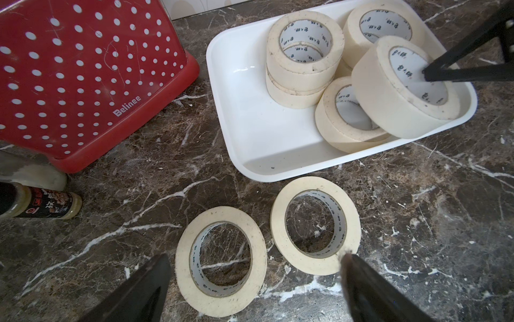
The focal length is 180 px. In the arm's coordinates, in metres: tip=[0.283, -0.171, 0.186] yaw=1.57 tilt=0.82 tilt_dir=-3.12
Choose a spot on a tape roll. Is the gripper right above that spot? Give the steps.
Tape roll: at (218, 301)
Going straight down, the gripper lands at: (258, 245)
Gap right in the picture ≈ -0.047 m
Gap up in the picture ≈ -0.057 m
Picture right, in the arm's axes = (cos(yaw), sin(yaw)) = (cos(1.57), sin(1.57)) = (0.001, 1.000)
Picture up, in the arm's axes = (-sin(yaw), cos(yaw)) = (-1.000, 0.001)
Move = gap right · picture right + gap up · picture up = -0.047 · (0.001, 1.000) + (-0.057) · (-1.000, 0.001) = (0.057, -0.047) m
New position = tip + move = (0.283, -0.171) + (0.057, -0.047) = (0.340, -0.218) m
Distance to move = √(0.057² + (-0.047)²) = 0.074 m
Lined up (within 0.02 m)? 0.074 ≥ 0.02, so no
